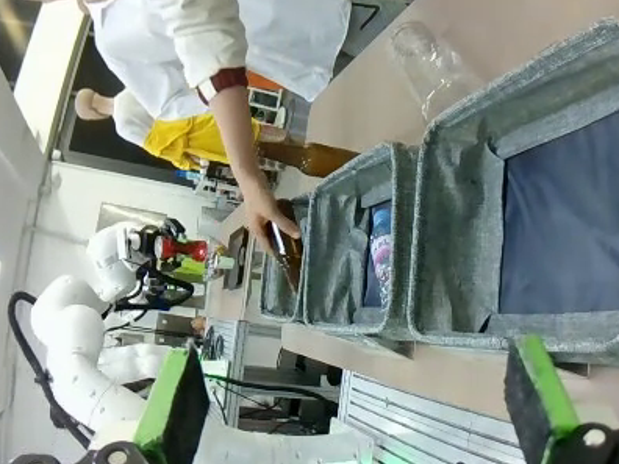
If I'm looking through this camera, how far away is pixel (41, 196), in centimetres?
Roughly 503.0 centimetres
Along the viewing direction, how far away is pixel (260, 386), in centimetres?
Roughly 237.7 centimetres
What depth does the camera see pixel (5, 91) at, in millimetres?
Roughly 4013 millimetres
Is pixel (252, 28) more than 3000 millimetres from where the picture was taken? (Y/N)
N
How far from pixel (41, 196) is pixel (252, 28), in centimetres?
Roughly 431.3 centimetres
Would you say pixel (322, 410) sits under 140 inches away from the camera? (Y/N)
Y
